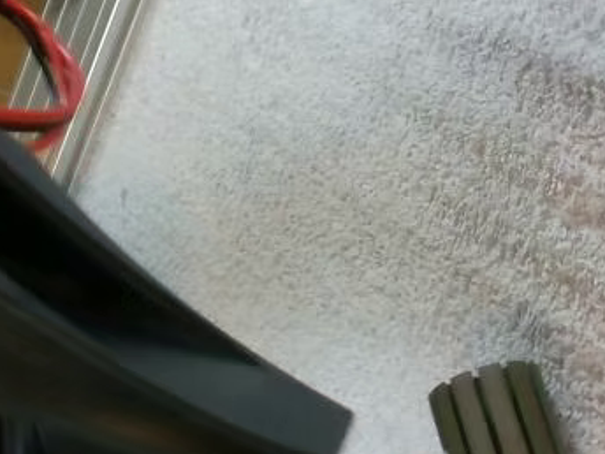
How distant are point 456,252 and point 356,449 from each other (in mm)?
91

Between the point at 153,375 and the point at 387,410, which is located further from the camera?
the point at 387,410

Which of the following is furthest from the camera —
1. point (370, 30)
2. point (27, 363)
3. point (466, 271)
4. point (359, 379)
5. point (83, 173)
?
point (83, 173)

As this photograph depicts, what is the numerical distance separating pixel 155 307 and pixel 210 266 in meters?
0.374

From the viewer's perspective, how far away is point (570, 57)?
384 mm

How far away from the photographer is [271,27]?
1.695ft

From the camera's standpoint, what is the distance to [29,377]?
135 millimetres

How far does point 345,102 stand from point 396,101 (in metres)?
0.030

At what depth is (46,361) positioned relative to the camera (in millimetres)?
133

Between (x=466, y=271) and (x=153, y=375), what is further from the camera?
(x=466, y=271)

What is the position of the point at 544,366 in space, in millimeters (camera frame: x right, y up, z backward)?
(85, -49, -371)

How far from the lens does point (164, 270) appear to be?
548 millimetres

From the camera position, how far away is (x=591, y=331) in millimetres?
360

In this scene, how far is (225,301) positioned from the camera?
0.507 metres

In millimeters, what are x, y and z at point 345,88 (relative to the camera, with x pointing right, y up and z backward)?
(19, 60, -472)

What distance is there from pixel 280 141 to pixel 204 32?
0.091 m

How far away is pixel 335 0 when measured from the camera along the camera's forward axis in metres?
0.487

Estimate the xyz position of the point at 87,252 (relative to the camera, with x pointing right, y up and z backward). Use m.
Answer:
(-0.029, -0.004, -0.149)

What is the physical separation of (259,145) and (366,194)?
7.9 cm

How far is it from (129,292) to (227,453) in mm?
27

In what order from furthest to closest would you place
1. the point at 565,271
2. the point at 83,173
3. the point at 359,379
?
the point at 83,173 > the point at 359,379 > the point at 565,271

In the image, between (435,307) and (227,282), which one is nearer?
(435,307)

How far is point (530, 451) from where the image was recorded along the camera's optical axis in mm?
339
